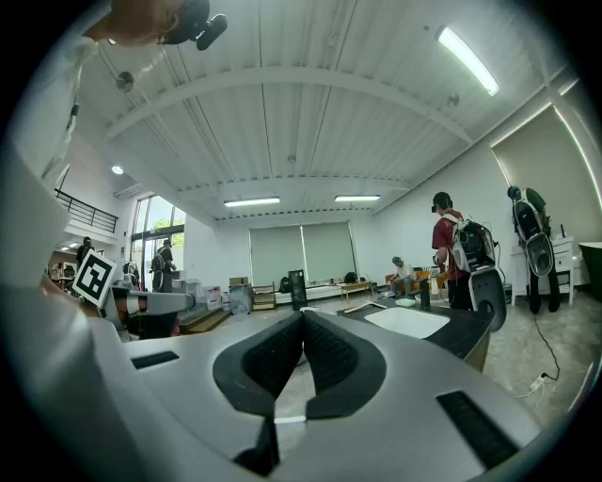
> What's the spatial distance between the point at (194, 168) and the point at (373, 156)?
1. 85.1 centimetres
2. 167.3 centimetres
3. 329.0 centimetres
3
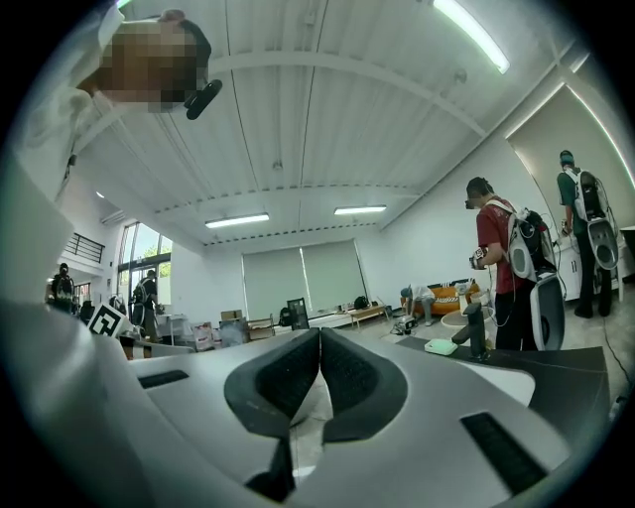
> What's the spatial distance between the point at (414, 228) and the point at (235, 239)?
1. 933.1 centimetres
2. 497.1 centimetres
2
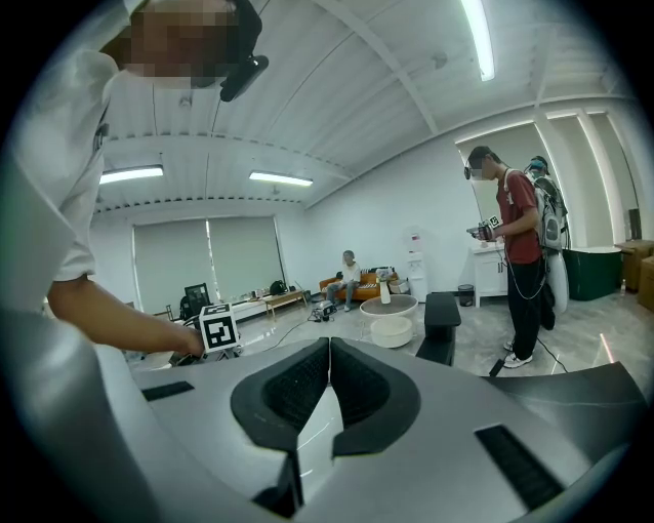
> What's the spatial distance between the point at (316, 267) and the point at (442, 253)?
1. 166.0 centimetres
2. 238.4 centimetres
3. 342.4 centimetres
3
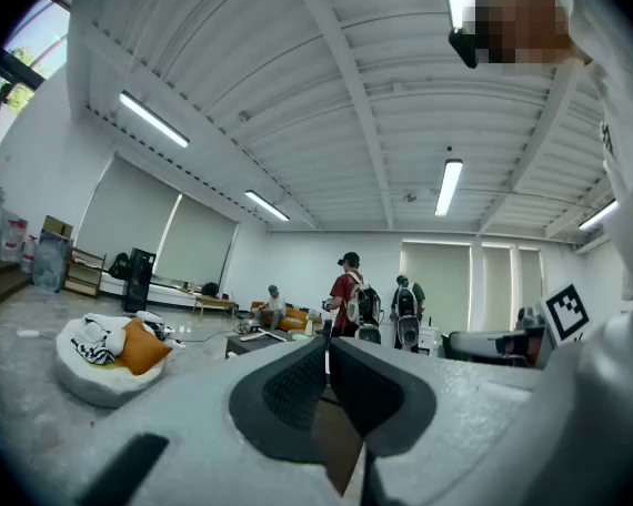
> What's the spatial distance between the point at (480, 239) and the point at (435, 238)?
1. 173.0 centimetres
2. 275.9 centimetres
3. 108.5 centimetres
3
